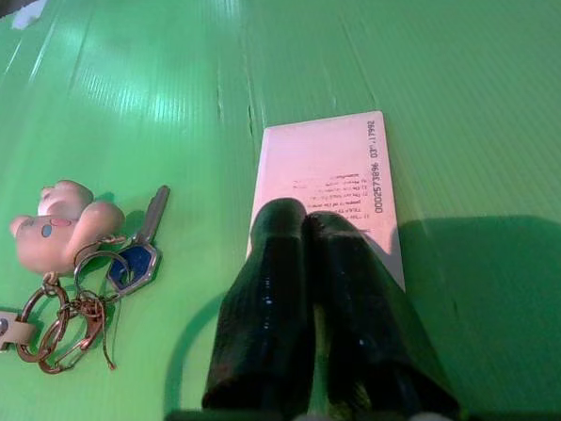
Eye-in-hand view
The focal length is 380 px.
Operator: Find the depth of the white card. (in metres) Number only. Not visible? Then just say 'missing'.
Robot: 0.134
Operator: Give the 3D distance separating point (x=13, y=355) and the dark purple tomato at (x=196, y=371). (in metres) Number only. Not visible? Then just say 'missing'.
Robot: missing
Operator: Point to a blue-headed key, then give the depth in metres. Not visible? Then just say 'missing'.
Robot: (x=137, y=260), 0.142 metres
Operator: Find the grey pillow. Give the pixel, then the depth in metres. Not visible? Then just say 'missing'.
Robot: missing
